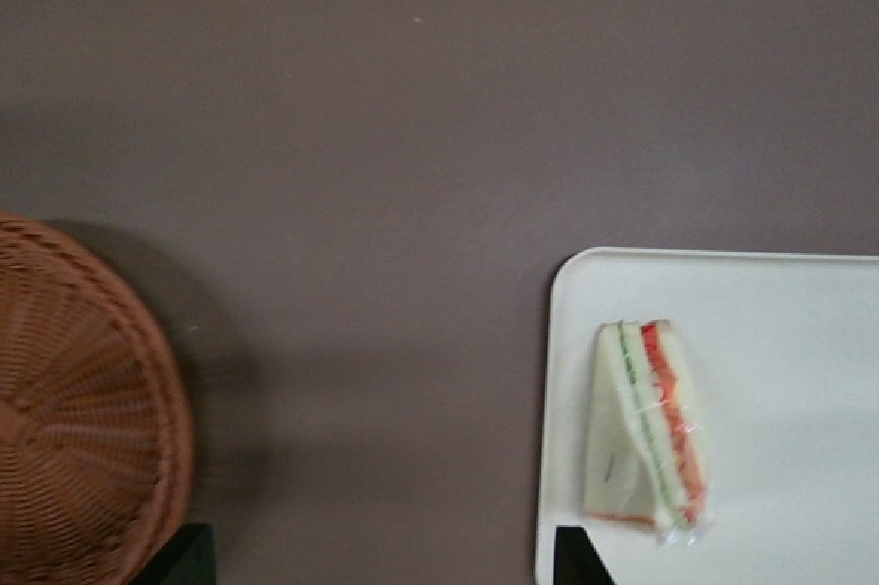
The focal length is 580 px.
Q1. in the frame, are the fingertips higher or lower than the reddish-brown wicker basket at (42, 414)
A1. lower

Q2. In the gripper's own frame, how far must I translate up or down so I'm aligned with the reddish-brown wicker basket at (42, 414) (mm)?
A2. down: 36 millimeters

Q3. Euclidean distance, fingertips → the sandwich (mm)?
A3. 279 millimeters

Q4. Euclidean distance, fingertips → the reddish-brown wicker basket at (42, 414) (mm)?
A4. 367 millimeters

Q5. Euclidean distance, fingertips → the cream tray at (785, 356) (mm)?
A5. 363 millimeters

